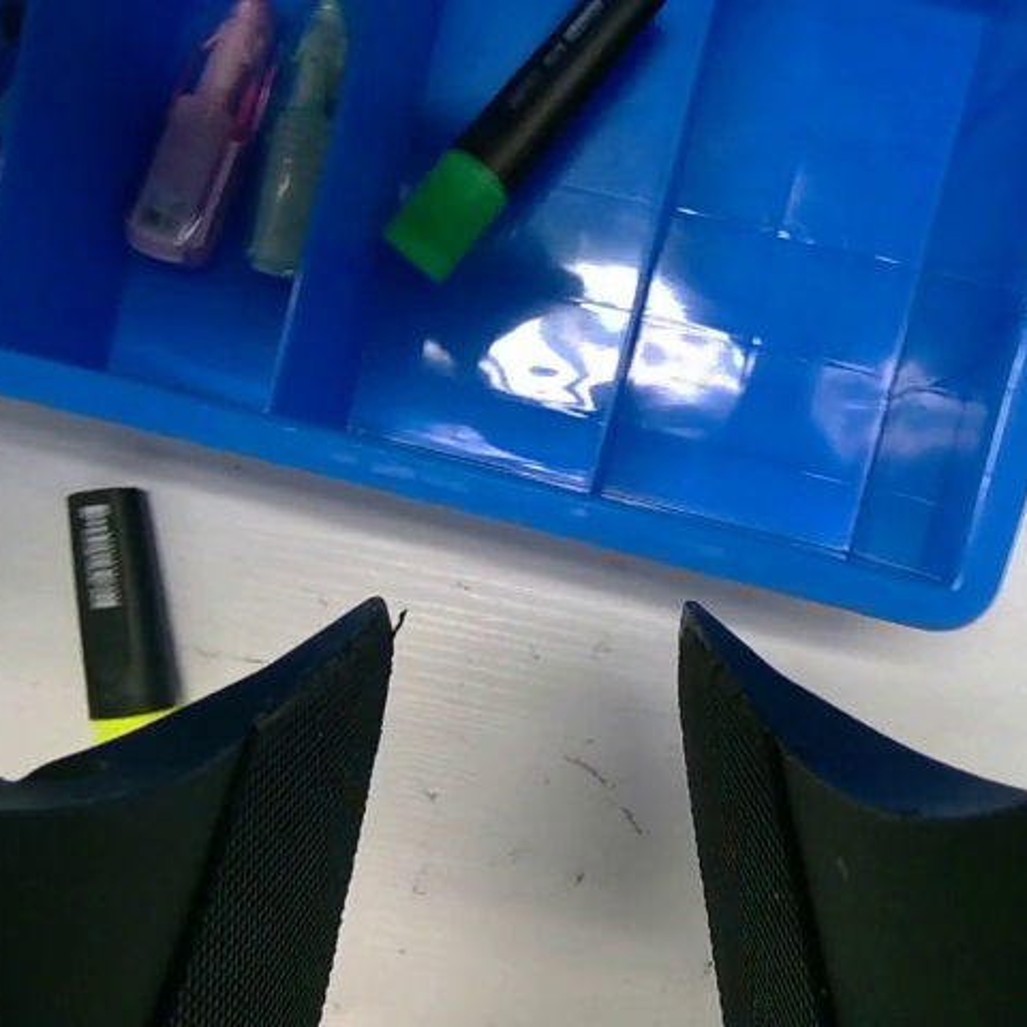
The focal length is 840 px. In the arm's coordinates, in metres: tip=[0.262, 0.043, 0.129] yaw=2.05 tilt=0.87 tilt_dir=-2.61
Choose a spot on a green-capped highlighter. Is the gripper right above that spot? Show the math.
Green-capped highlighter: pixel (298, 140)
Spot straight below the gripper: (571, 570)
Offset right in the picture ~ -0.081 m
Offset up in the picture ~ 0.128 m
Picture right, in the arm's axes = (cos(yaw), sin(yaw)) = (cos(2.05), sin(2.05)) = (-0.461, 0.887)
Picture up, in the arm's axes = (-sin(yaw), cos(yaw)) = (-0.887, -0.461)
Move = offset right * picture right + offset up * picture up = -0.081 * (-0.461, 0.887) + 0.128 * (-0.887, -0.461) = (-0.076, -0.131) m
Target = tip + move = (0.262, 0.043) + (-0.076, -0.131) = (0.186, -0.088) m
Distance to move = sqrt((-0.076)**2 + (-0.131)**2) = 0.151 m
Lined up (within 0.02 m)? 0.151 >= 0.02, so no
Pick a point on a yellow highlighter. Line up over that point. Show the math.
Yellow highlighter: pixel (123, 610)
Spot straight below the gripper: (571, 570)
Offset right in the picture ~ -0.141 m
Offset up in the picture ~ -0.013 m
Picture right, in the arm's axes = (cos(yaw), sin(yaw)) = (cos(2.05), sin(2.05)) = (-0.461, 0.887)
Picture up, in the arm's axes = (-sin(yaw), cos(yaw)) = (-0.887, -0.461)
Move = offset right * picture right + offset up * picture up = -0.141 * (-0.461, 0.887) + (-0.013) * (-0.887, -0.461) = (0.077, -0.119) m
Target = tip + move = (0.262, 0.043) + (0.077, -0.119) = (0.339, -0.076) m
Distance to move = sqrt(0.077**2 + (-0.119)**2) = 0.142 m
Lined up to begin with (within 0.02 m)? 0.142 >= 0.02, so no
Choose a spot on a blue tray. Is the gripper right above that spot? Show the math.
Blue tray: pixel (754, 347)
Spot straight below the gripper: (571, 570)
Offset right in the picture ~ 0.055 m
Offset up in the picture ~ 0.069 m
Picture right, in the arm's axes = (cos(yaw), sin(yaw)) = (cos(2.05), sin(2.05)) = (-0.461, 0.887)
Picture up, in the arm's axes = (-sin(yaw), cos(yaw)) = (-0.887, -0.461)
Move = offset right * picture right + offset up * picture up = 0.055 * (-0.461, 0.887) + 0.069 * (-0.887, -0.461) = (-0.087, 0.017) m
Target = tip + move = (0.262, 0.043) + (-0.087, 0.017) = (0.175, 0.060) m
Distance to move = sqrt((-0.087)**2 + 0.017**2) = 0.089 m
Lined up (within 0.02 m)? 0.089 >= 0.02, so no
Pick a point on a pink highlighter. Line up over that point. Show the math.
Pink highlighter: pixel (212, 123)
Spot straight below the gripper: (571, 570)
Offset right in the picture ~ -0.107 m
Offset up in the picture ~ 0.135 m
Picture right, in the arm's axes = (cos(yaw), sin(yaw)) = (cos(2.05), sin(2.05)) = (-0.461, 0.887)
Picture up, in the arm's axes = (-sin(yaw), cos(yaw)) = (-0.887, -0.461)
Move = offset right * picture right + offset up * picture up = -0.107 * (-0.461, 0.887) + 0.135 * (-0.887, -0.461) = (-0.070, -0.157) m
Target = tip + move = (0.262, 0.043) + (-0.070, -0.157) = (0.192, -0.114) m
Distance to move = sqrt((-0.070)**2 + (-0.157)**2) = 0.172 m
Lined up to begin with (within 0.02 m)? 0.172 >= 0.02, so no
